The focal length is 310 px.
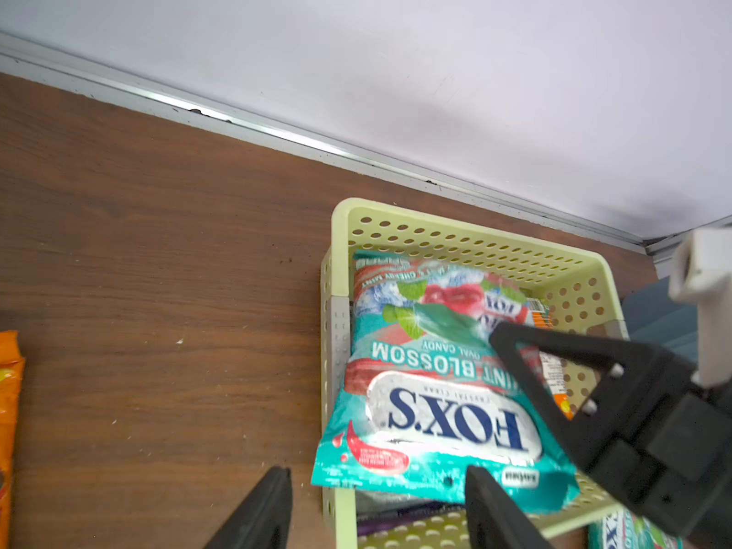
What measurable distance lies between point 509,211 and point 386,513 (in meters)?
0.373

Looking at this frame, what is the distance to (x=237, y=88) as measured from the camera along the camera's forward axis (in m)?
0.291

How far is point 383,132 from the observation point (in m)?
0.337

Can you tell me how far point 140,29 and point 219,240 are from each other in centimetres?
15.6

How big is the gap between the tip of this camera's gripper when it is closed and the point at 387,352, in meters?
0.080

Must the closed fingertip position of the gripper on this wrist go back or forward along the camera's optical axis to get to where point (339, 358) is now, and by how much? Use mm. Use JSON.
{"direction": "forward", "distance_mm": 84}

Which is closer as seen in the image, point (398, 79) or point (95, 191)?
point (95, 191)

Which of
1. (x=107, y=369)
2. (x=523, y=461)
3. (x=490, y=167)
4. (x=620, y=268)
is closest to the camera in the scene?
(x=523, y=461)

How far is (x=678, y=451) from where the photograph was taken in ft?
0.353

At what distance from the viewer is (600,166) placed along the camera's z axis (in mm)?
383

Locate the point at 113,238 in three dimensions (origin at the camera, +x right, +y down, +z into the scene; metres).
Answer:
(-0.183, -0.024, 0.230)

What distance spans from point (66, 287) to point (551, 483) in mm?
317

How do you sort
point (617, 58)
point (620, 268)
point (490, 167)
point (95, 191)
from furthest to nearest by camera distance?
point (620, 268) → point (490, 167) → point (617, 58) → point (95, 191)

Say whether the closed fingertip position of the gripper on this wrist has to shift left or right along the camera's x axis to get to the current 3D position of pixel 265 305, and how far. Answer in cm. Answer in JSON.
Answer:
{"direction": "left", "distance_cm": 8.5}

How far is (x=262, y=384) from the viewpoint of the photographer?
0.764ft

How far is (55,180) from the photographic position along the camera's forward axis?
22.9 cm

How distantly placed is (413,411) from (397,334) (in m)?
0.042

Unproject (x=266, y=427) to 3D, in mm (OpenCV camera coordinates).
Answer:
(-73, 106, 224)

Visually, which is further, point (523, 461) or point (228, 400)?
point (228, 400)

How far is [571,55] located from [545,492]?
307 millimetres

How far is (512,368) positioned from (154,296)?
0.813 feet

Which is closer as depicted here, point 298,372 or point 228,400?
point 228,400

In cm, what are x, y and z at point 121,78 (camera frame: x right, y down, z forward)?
(-20.4, -15.3, 27.3)

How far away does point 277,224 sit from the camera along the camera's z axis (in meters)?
0.285

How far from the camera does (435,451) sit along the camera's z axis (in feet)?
0.475

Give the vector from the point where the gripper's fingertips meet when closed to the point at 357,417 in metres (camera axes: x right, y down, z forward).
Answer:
(-0.006, 0.009, 0.054)

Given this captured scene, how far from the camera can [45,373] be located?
0.621 ft
